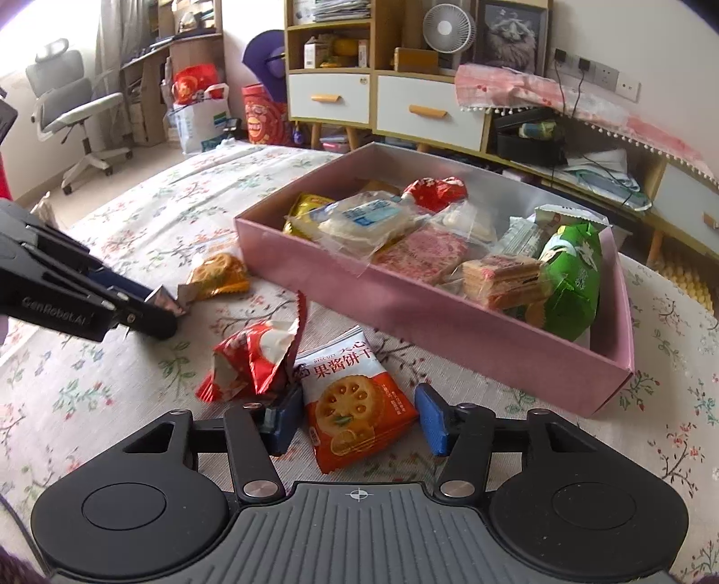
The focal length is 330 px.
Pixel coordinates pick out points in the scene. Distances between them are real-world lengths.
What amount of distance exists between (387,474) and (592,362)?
0.362 ft

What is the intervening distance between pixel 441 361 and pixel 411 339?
2.1cm

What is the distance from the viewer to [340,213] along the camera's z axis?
0.190m

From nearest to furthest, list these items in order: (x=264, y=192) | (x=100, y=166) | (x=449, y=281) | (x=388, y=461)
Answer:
(x=388, y=461) → (x=449, y=281) → (x=264, y=192) → (x=100, y=166)

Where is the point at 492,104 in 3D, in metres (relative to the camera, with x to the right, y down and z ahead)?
(0.371, -0.579, 0.763)

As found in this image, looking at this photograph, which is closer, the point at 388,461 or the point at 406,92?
the point at 388,461

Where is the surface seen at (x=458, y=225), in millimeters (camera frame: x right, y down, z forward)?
(71, -61, 231)

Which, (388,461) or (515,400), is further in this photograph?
(515,400)

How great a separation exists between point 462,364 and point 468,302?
0.044 m

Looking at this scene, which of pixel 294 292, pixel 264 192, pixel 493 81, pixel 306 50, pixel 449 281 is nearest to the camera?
pixel 449 281

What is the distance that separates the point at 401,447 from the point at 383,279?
0.274ft

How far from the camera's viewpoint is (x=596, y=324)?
0.194 metres

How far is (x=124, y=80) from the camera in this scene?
1550mm

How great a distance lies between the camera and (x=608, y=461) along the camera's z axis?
0.054m

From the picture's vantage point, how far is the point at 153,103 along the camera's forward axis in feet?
5.456

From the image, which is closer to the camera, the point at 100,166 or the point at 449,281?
the point at 449,281

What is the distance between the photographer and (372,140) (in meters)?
1.126

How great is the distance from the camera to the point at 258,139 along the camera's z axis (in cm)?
135.0

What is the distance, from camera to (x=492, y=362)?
16.7 centimetres

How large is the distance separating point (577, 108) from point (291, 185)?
87.4cm

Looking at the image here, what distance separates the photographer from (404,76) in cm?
84.7

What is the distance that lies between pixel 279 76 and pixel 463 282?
1.359 m

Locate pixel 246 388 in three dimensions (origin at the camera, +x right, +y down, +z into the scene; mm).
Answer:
(-57, 39, 159)
